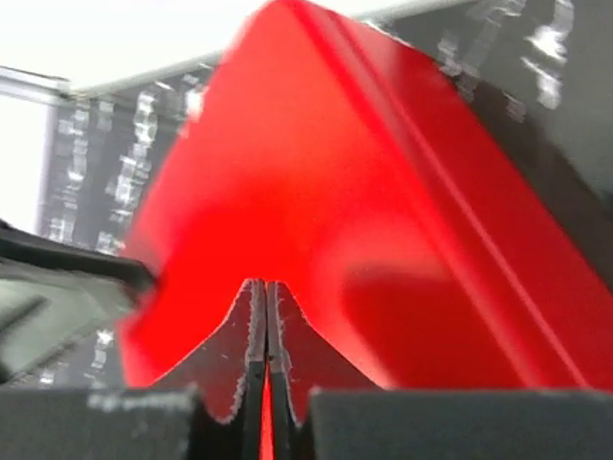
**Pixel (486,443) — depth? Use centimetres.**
Approximately 3.3 centimetres.

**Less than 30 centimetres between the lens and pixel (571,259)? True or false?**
True.

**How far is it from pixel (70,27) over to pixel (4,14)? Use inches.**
Approximately 1.9 inches.

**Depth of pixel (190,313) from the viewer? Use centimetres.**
Approximately 22.1 centimetres.

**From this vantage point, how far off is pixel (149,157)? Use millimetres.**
Approximately 416 millimetres.

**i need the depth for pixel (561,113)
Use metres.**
Approximately 0.185 metres.

